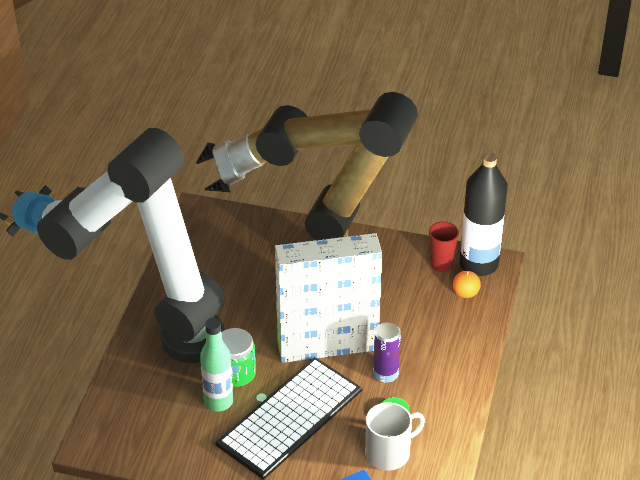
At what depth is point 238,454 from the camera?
9.811 ft

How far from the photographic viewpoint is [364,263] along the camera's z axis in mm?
3017

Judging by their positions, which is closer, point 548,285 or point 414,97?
point 548,285

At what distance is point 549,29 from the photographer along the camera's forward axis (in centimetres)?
513.3

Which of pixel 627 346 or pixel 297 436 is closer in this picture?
pixel 297 436

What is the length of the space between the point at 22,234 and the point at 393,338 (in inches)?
67.33

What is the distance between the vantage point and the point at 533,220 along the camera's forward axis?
4.455 metres

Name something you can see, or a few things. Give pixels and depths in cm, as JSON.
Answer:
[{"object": "cup", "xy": [442, 245], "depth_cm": 330.6}, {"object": "bottle", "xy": [216, 369], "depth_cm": 299.7}]

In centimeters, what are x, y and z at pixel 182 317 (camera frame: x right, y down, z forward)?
(-28.1, 15.8, 309.1)

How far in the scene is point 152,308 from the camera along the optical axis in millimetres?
3294

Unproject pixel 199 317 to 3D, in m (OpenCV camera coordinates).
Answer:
(-0.247, 0.159, 3.103)

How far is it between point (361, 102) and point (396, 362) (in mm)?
1877

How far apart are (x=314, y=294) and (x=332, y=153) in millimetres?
1661

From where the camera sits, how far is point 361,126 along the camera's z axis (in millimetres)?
2987

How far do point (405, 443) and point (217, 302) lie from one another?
505 millimetres

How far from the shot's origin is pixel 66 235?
298.8 centimetres

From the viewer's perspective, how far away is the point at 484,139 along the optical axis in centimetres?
472.0

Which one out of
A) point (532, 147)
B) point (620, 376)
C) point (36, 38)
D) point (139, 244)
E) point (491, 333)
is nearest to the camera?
point (491, 333)
